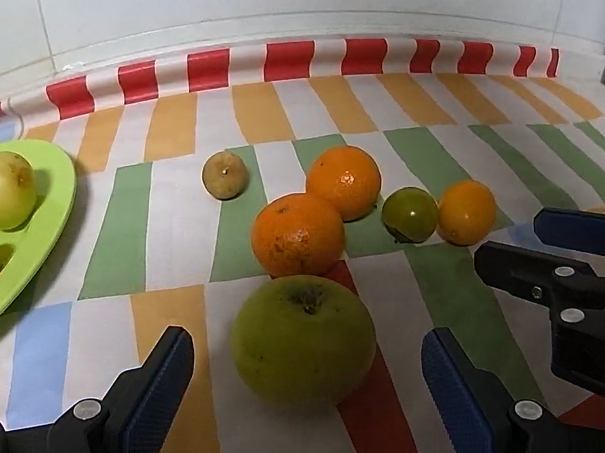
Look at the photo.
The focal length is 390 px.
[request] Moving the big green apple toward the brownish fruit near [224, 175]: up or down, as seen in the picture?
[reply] Up
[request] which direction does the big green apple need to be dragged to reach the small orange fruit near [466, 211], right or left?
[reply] Right
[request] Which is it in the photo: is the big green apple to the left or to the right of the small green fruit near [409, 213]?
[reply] Left
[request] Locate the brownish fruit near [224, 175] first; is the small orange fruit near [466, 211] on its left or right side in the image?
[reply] Right
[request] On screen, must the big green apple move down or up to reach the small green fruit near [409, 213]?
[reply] Up
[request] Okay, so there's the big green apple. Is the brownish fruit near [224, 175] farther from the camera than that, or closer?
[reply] Farther
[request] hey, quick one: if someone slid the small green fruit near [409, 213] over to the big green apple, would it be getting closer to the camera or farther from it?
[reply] Closer
